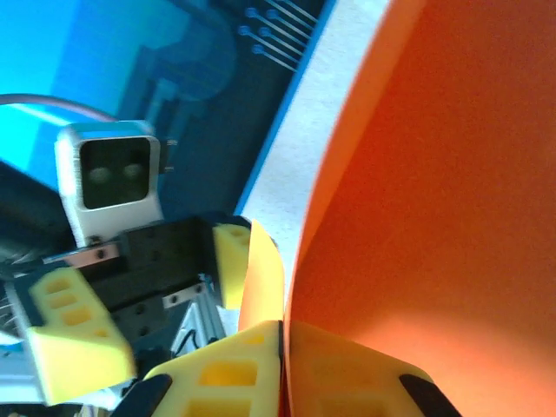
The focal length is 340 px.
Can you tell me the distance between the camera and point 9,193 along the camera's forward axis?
8.58 inches

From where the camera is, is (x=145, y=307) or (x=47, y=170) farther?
(x=47, y=170)

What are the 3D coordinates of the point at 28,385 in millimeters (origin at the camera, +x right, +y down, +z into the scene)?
(-313, 216, 421)

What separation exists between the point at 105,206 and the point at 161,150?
45 mm

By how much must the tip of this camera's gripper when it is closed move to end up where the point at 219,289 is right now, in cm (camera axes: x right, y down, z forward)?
(-4.2, 1.7, 13.5)

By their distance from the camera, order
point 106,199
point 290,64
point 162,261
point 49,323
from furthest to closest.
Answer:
point 290,64 > point 162,261 > point 106,199 > point 49,323

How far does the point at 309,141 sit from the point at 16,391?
0.52m

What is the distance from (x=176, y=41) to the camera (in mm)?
653

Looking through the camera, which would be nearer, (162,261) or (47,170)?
(162,261)

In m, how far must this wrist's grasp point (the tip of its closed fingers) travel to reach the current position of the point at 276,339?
0.02

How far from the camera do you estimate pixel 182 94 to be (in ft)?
2.25

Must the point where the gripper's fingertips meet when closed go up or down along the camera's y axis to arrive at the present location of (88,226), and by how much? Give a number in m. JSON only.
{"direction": "up", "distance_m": 0.026}

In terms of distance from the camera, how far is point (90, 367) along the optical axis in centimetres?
12.9

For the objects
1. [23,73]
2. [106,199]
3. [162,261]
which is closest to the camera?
[106,199]

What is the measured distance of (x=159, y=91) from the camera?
0.67 metres

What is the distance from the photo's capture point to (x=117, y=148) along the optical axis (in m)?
0.18

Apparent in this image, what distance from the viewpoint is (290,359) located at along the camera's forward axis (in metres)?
0.07

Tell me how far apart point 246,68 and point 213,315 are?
1.693ft

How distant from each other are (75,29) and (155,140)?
0.57 meters

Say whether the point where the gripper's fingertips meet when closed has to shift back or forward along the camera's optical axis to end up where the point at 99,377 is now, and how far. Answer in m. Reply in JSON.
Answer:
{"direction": "forward", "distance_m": 0.038}

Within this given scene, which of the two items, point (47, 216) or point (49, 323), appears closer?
point (49, 323)

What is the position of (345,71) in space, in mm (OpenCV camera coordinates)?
(104, -222, 535)

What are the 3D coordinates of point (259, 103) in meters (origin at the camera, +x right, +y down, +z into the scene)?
(-0.044, -0.237, 0.745)

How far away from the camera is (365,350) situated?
71 mm

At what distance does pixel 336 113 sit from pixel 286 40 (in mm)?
303

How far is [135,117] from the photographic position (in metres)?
0.67

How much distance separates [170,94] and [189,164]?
0.15 metres
